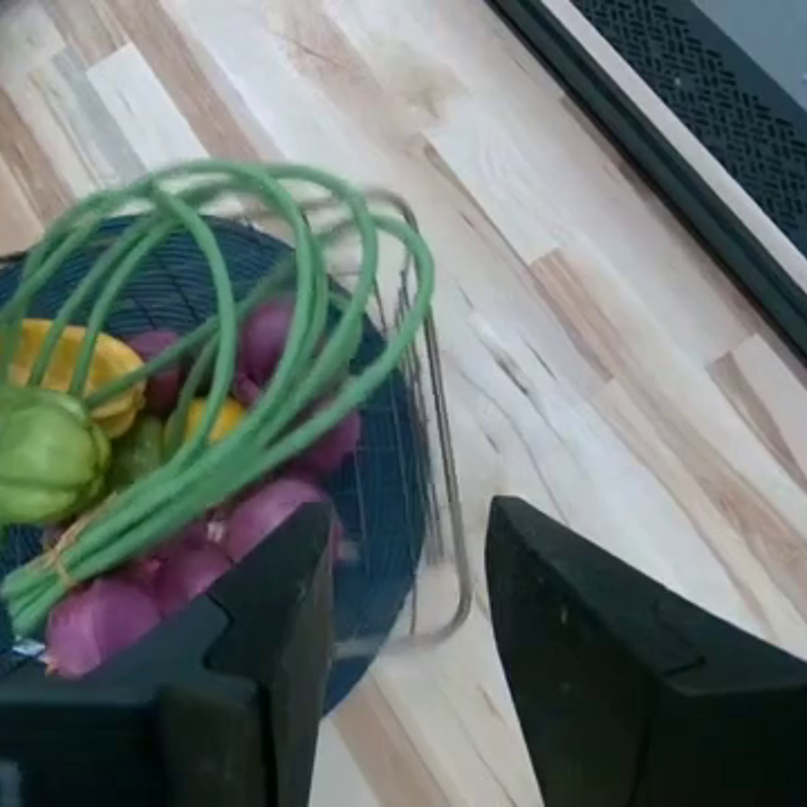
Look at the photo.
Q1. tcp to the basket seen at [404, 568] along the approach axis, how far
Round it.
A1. 27 centimetres

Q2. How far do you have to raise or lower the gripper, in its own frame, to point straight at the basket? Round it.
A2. down by 18 centimetres

